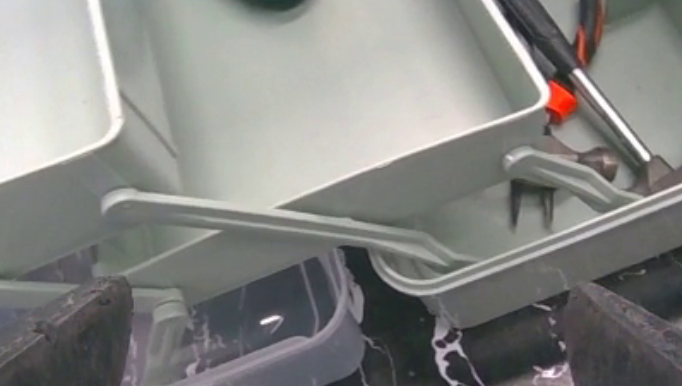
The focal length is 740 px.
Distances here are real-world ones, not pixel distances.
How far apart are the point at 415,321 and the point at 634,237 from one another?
12.9 cm

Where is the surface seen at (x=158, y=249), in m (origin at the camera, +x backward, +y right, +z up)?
(-0.268, -0.065, -0.021)

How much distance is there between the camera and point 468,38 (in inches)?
12.03

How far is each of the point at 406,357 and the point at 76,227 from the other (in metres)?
0.214

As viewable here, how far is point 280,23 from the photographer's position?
347 millimetres

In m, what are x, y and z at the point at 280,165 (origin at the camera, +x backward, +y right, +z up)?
(-0.309, -0.025, 0.011)

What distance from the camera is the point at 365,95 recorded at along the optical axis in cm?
31.5

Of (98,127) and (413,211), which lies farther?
(413,211)

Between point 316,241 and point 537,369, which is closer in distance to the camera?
point 316,241

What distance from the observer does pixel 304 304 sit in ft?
1.370

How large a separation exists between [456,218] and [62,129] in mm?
223

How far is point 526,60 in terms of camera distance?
0.255 metres

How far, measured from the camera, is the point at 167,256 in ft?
0.845

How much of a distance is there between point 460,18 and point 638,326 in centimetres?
21.8

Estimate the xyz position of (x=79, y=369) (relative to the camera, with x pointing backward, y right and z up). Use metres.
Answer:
(-0.125, -0.044, -0.030)

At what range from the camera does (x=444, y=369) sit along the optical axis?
0.380 m

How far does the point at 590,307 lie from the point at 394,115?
0.182m

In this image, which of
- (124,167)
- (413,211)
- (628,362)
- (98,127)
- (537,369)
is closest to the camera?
(628,362)

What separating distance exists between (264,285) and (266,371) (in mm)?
121

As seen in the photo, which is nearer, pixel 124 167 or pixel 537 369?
pixel 124 167

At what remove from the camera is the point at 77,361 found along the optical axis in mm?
123

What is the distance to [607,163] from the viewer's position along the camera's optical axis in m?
0.385

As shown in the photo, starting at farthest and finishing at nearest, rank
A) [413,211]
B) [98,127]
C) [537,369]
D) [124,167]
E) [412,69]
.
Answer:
1. [537,369]
2. [412,69]
3. [413,211]
4. [98,127]
5. [124,167]
